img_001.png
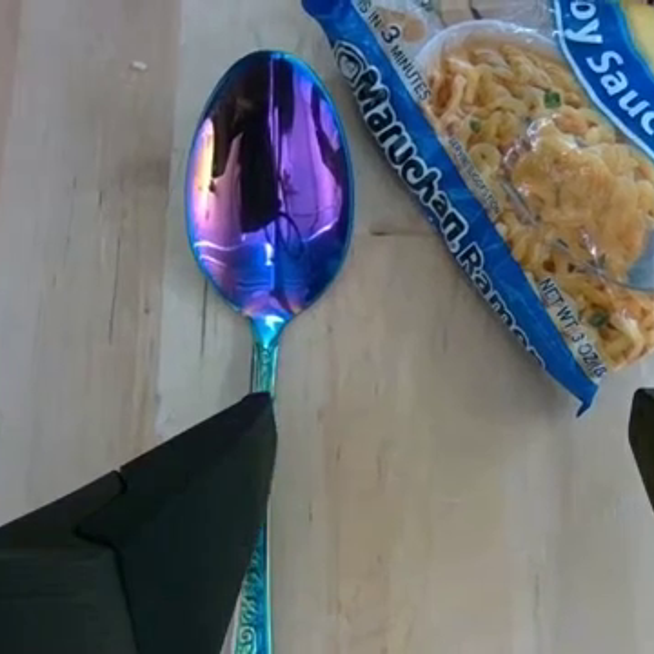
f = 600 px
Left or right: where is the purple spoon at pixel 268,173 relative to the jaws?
left
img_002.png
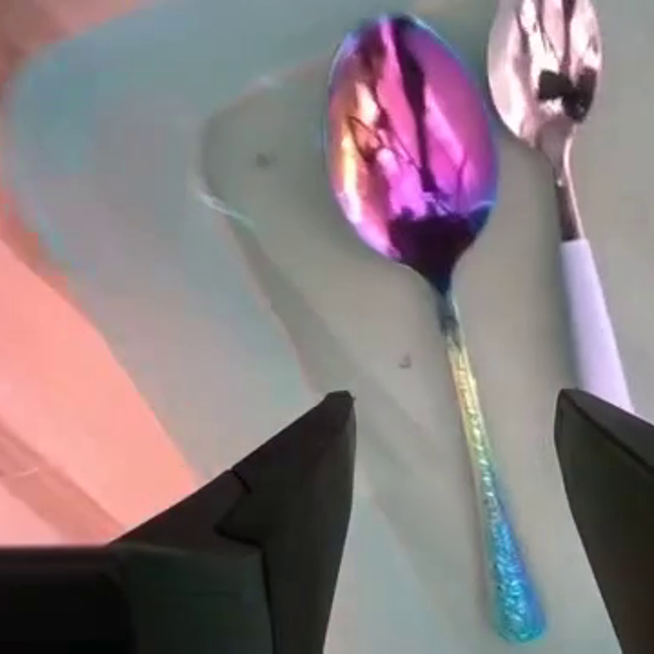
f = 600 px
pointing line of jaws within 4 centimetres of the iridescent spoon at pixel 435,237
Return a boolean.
true
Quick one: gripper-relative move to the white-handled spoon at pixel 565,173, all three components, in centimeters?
3.1 centimetres right, 3.7 centimetres up and 7.1 centimetres forward
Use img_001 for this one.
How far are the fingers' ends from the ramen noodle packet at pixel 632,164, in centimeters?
8.3 centimetres
